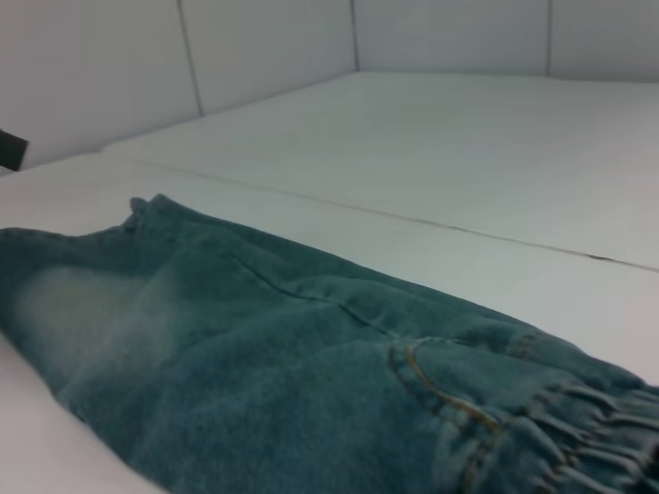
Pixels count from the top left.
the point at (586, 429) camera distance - 8.2 inches.
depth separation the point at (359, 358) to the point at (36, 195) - 17.2 inches.
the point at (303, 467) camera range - 9.1 inches.
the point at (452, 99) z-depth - 37.6 inches.
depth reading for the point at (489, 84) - 40.4 inches.
